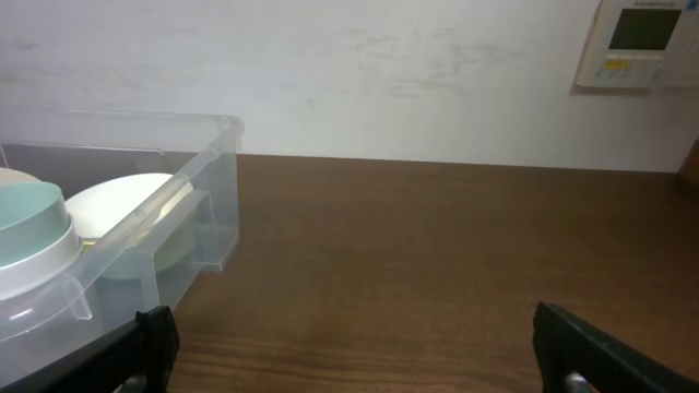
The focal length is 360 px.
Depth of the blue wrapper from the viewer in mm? not visible
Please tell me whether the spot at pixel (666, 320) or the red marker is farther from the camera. not in this picture
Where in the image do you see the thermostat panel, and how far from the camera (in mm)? (639, 43), 517 mm
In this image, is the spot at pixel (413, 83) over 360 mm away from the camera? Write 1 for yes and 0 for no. 1
